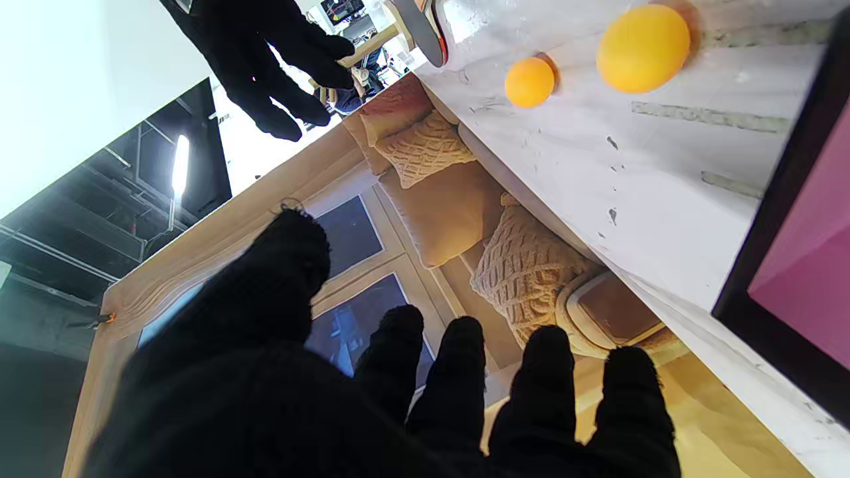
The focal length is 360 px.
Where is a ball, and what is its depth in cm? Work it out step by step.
Location: (529, 80)
Endpoints: (519, 62), (540, 103)
Size in pixels = √((540 − 519)² + (103 − 62)²) = 46 px
Real size ≈ 3.8 cm
Distance from the camera = focal length × real size ÷ size in pixels = 360 × 3.8 ÷ 46 = 29.7 cm
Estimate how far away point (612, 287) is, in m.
0.513
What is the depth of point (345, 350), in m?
0.622
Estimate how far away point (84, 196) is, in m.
3.164
